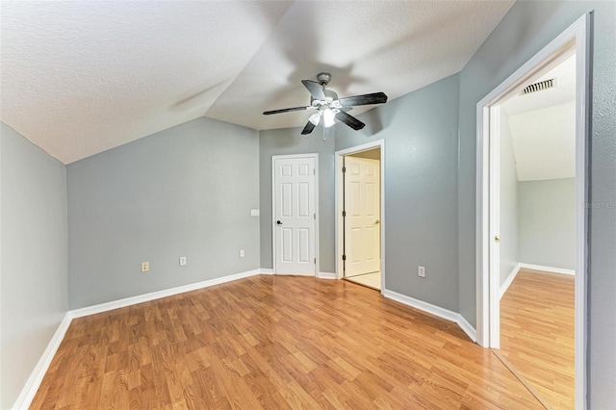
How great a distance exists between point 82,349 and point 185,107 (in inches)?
97.2

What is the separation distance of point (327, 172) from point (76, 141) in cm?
292

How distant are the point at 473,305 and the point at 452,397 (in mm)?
891

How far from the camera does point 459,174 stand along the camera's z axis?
225 centimetres

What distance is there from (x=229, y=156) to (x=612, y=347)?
156 inches

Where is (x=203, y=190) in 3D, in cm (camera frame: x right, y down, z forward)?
(-155, -22, 344)

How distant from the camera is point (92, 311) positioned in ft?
8.54

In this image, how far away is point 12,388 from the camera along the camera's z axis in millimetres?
1314

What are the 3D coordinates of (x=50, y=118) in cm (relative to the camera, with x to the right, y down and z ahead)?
(-173, -58, 155)

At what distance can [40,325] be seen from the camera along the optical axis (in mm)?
1754

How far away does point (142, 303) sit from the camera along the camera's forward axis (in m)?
2.86

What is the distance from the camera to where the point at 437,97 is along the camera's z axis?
244 cm

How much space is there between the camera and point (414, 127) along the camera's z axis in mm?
2660

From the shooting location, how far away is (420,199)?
2631 mm

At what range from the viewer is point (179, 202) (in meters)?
3.22

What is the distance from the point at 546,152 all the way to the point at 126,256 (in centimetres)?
619

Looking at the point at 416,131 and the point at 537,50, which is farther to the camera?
the point at 416,131

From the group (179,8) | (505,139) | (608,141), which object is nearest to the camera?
(608,141)

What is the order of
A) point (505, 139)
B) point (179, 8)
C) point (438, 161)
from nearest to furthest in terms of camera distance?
point (179, 8) < point (438, 161) < point (505, 139)

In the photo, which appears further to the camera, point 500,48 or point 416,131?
point 416,131

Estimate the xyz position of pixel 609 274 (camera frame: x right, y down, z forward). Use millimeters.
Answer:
(1198, 277, 917)

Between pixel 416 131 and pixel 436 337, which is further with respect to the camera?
pixel 416 131

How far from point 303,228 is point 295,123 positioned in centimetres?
171
